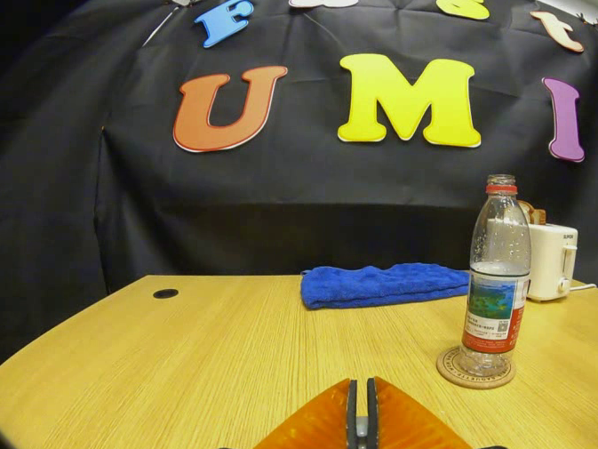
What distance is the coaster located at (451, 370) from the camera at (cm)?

22.2cm

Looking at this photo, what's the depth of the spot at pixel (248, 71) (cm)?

68.7cm

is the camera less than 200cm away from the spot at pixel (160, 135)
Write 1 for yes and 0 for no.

1

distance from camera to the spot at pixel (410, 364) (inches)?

10.1in

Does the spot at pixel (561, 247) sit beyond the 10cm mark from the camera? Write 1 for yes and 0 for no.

1

